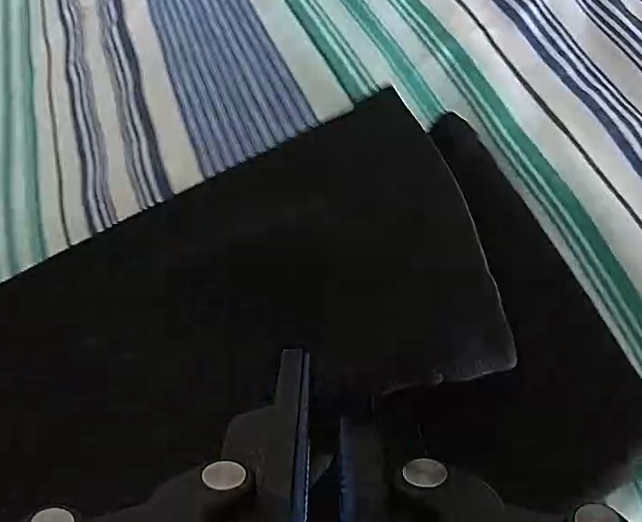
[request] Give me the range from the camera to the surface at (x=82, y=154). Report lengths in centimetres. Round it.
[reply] approximately 26 centimetres
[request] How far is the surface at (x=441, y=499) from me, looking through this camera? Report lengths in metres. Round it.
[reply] approximately 0.08 metres
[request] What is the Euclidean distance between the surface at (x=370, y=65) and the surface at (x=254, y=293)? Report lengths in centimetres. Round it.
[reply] approximately 11 centimetres
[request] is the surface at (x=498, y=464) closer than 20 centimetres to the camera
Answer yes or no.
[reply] yes
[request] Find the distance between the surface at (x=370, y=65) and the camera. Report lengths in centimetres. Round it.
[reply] approximately 23 centimetres
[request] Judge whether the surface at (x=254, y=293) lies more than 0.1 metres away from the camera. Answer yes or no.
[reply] yes
